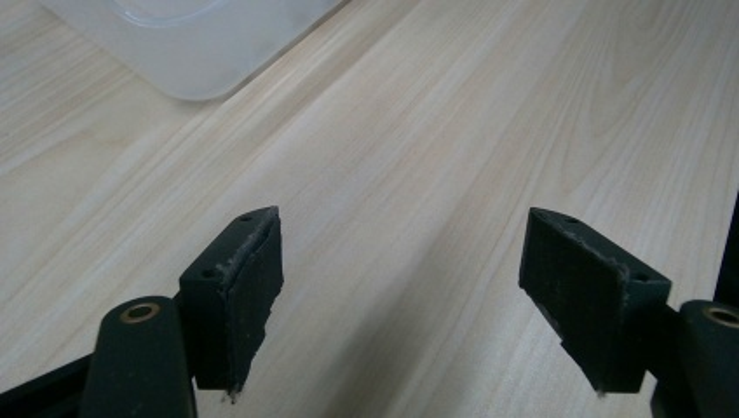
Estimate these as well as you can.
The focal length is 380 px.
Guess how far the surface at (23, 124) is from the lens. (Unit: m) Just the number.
0.164
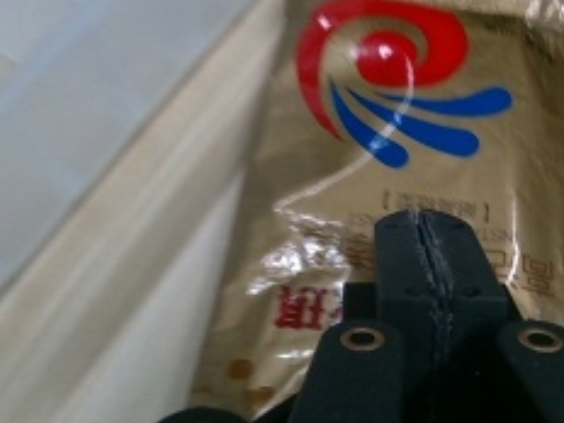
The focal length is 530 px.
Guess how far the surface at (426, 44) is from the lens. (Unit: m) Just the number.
0.138
